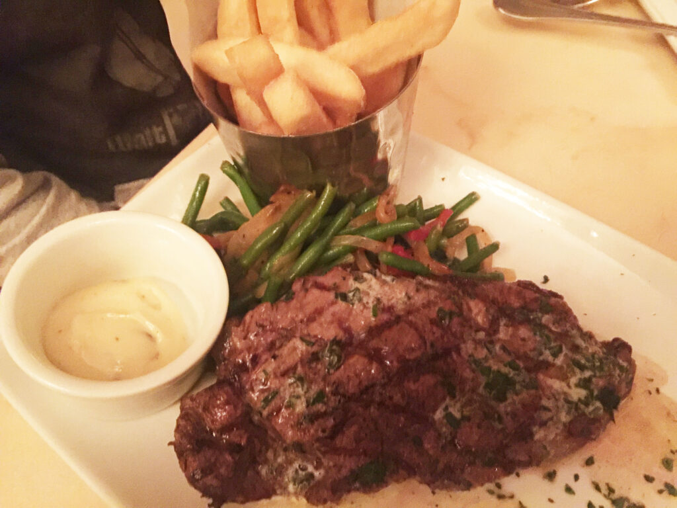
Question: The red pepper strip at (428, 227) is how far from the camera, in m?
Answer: ~0.30 m.

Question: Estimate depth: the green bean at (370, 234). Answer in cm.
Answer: ~28 cm.

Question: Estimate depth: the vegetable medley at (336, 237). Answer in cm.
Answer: ~28 cm.

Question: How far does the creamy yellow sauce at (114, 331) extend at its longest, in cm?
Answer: ~5 cm.

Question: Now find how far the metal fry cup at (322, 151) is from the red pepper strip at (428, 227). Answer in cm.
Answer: ~6 cm.

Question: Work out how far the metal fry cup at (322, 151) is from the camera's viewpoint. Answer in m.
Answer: ~0.26 m.

